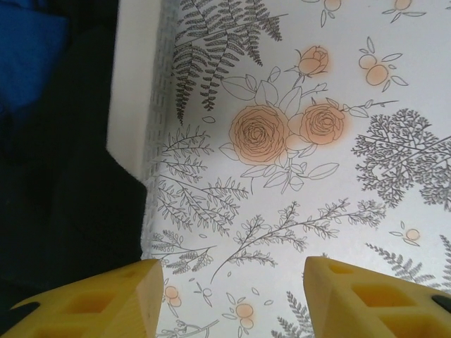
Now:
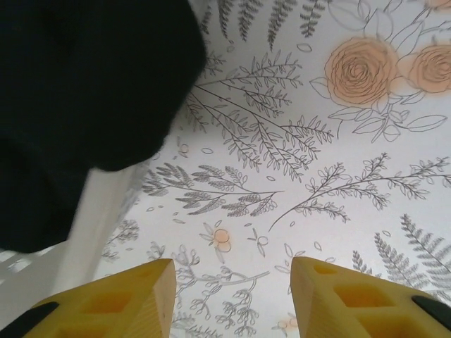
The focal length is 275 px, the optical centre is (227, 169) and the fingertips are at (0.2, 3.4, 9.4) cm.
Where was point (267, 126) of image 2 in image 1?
[191, 190]
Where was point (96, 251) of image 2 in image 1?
out of view
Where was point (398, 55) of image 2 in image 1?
[287, 116]
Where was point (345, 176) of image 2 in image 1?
[265, 226]
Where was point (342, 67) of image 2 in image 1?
[243, 132]
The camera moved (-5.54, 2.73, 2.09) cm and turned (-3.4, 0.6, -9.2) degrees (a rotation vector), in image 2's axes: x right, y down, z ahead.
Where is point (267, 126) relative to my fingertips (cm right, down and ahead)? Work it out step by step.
Same point in image 1: (191, 190)
Lens distortion: small
Corrected for the turn = (191, 190) rotated by (3.4, -0.6, 9.2) degrees = (187, 167)
Shift in x = 187 - 267 = -80 px
Pixels from centre = 187 - 227 = -40 px
Depth = (focal length * move right - pixels from centre * move ahead) / shift = (275 * (-5.54) - (-40) * 2.09) / (-80) = (-1523.5 - (-83.6)) / (-80) = -1439.9 / (-80) = 18.0 cm
Right of the camera = (x - centre x) * depth / focal length = (267 - 227) * 18.0 / 275 = 2.6 cm
Down from the camera = (y - centre y) * depth / focal length = (126 - 169) * 18.0 / 275 = -2.8 cm
Offset = (right, down, depth) - fingertips = (2.6, -2.8, 18.0) - (0.2, 3.4, 9.4) = (2.4, -6.2, 8.6) cm
Between the fingers? no
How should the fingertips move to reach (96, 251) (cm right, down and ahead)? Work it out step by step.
Same point in image 1: out of view, so can't triangulate
Depth ≈ 9.8 cm
Right of the camera = (x - centre x) * depth / focal length = (96 - 227) * 9.8 / 275 = -4.7 cm
Down from the camera = (y - centre y) * depth / focal length = (251 - 169) * 9.8 / 275 = 2.9 cm
Offset = (right, down, depth) - fingertips = (-4.7, 2.9, 9.8) - (0.2, 3.4, 9.4) = (-4.9, -0.5, 0.4) cm
Between the fingers? maybe
